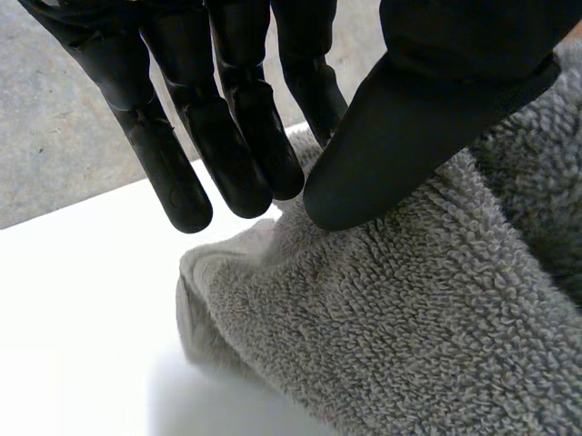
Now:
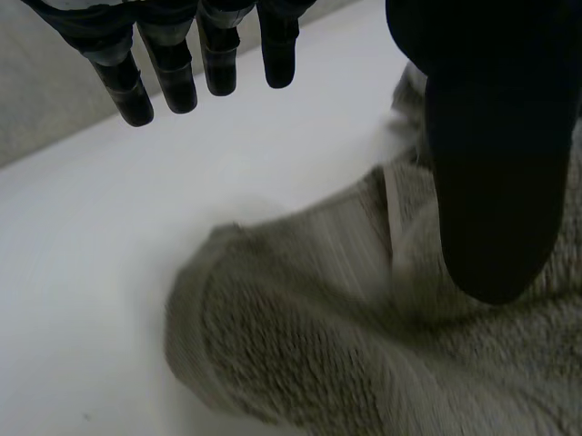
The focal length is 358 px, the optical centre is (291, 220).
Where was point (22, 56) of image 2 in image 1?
[93, 118]
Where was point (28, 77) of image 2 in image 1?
[94, 135]
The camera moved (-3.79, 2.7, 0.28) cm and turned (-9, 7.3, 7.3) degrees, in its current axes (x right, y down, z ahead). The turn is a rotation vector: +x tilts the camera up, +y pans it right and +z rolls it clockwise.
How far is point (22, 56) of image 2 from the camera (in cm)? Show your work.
Match in image 1: (93, 118)
Lens distortion: small
With the camera's turn undone = (93, 118) rotated by (9, -7.3, -7.3) degrees = (-3, 75)
Parallax in x = -3 − 22 = -25 px
Pixels from centre = -3 − 291 = -294 px
Depth = (focal length × move right − pixels from centre × move ahead) ÷ parallax = (358 × (-3.79) − (-294) × 0.28) ÷ (-25) = (-1356.82 − (-82.32)) ÷ (-25) = -1274.5 ÷ (-25) = 51.0 cm
